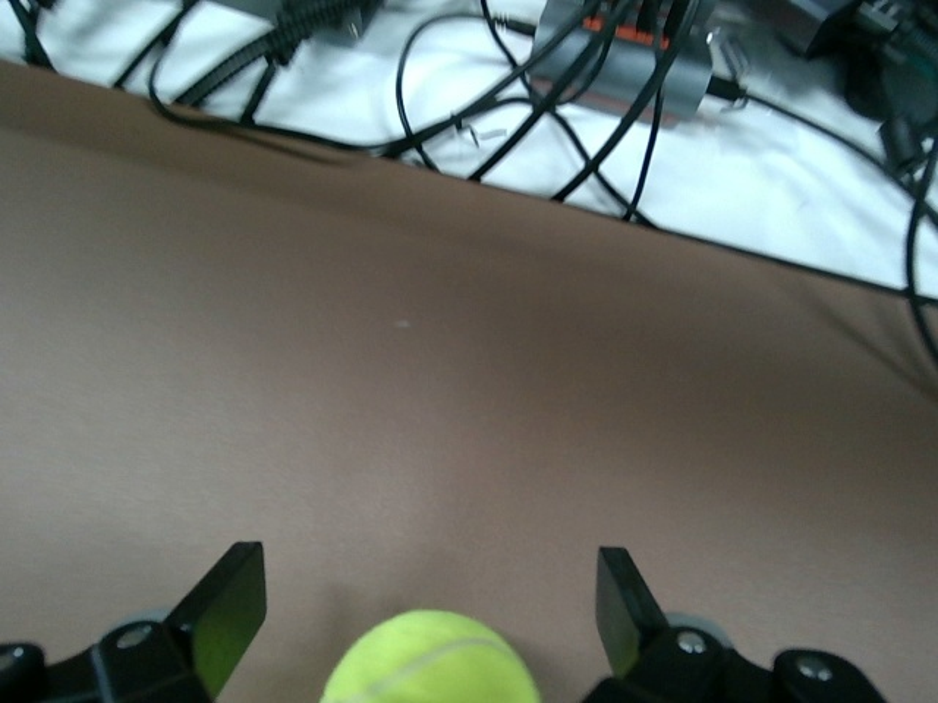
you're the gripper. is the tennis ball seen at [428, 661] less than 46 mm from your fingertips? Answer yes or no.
yes
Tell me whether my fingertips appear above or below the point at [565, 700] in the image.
above
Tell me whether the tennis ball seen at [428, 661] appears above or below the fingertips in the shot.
below
